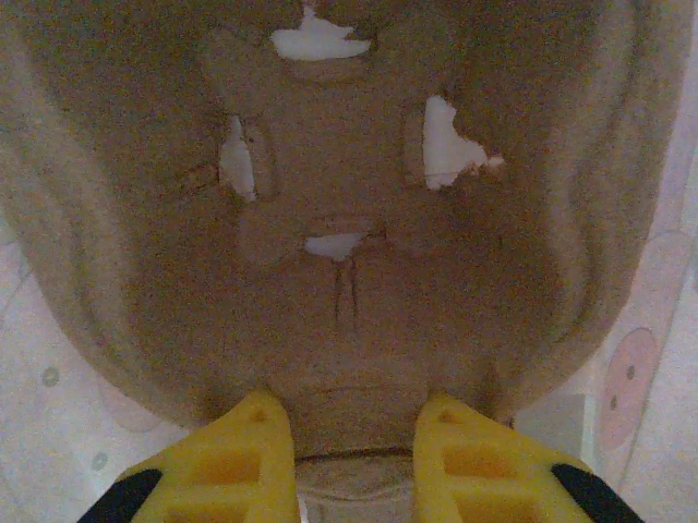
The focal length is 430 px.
[request] Which is nearer in depth, point [31, 430] or point [170, 38]?
[reply] point [170, 38]
[request] How much further away from here is point [674, 335] than point [567, 128]? I need it in cm.
[reply] 4.8 centimetres
[request] Is point [24, 146] at a shallower depth than the brown pulp cup carrier at pixel [349, 218]? True or false?
[reply] true
[request] What's the 3D distance point [24, 146] to the brown pulp cup carrier at pixel [349, 218]? I need it in cm.
[reply] 7.2 centimetres
[request] Say the depth of point [384, 183]. I need it in cm.
[reply] 11.2 centimetres
[request] Estimate the distance from the camera to point [314, 192]. I need it in cm.
[reply] 11.4 centimetres
